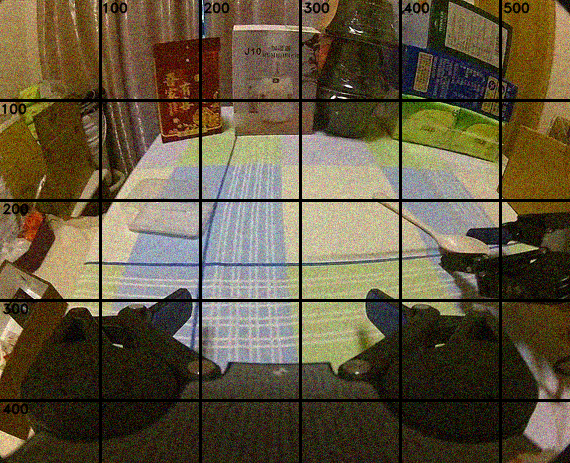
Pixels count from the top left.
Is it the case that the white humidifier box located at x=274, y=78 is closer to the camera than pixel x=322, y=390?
no
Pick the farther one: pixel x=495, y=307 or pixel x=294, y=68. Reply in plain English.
Probably pixel x=294, y=68.
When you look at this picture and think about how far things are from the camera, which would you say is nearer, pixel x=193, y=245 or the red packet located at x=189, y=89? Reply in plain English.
It looks like pixel x=193, y=245 is nearer.
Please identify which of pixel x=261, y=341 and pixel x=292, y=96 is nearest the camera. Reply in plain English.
Pretty sure it's pixel x=261, y=341.
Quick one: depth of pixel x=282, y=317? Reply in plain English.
Pixel x=282, y=317 sits about 18.4 cm away.
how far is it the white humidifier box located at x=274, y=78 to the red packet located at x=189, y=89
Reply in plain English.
Straight line: 13.0 cm.
